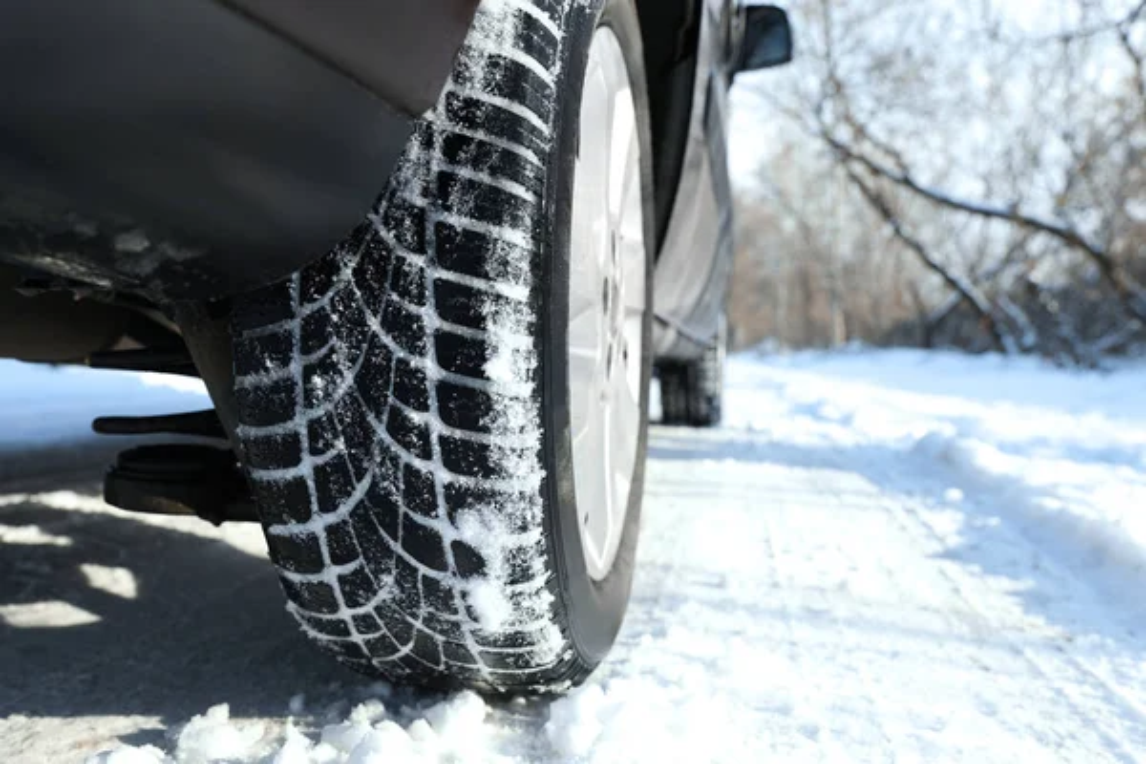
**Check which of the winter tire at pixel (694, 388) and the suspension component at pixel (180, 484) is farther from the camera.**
The winter tire.

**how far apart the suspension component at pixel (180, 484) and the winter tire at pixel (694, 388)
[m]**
About 3.22 metres.

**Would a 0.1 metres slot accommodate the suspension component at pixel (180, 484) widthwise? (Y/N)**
Y.

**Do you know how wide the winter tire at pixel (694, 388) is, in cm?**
About 25 centimetres.

